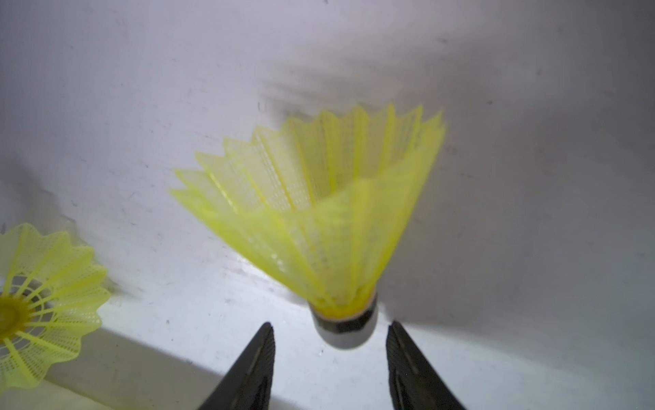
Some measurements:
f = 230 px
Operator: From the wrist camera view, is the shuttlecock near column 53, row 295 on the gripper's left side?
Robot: yep
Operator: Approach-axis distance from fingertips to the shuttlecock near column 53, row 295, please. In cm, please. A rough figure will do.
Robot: 2 centimeters
